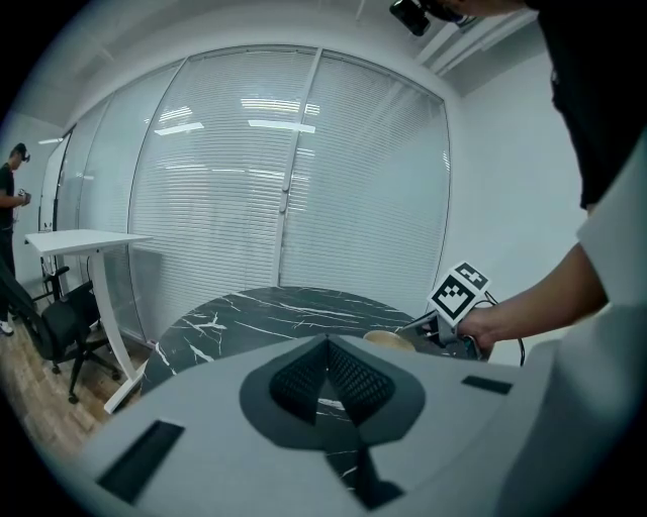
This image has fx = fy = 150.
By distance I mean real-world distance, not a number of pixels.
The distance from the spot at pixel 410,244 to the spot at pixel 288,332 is 83.8 centimeters.
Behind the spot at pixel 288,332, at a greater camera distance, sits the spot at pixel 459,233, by 42.3 centimeters.
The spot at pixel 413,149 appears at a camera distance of 77.2 centimeters.
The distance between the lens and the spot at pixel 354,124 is 70.8 centimeters.
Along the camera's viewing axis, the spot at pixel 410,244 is 85.7 centimeters out.
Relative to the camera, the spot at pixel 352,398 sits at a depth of 7.3 centimeters.
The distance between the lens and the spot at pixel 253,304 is 48.7 centimeters.
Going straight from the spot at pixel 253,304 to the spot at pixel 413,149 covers 122.0 centimeters.
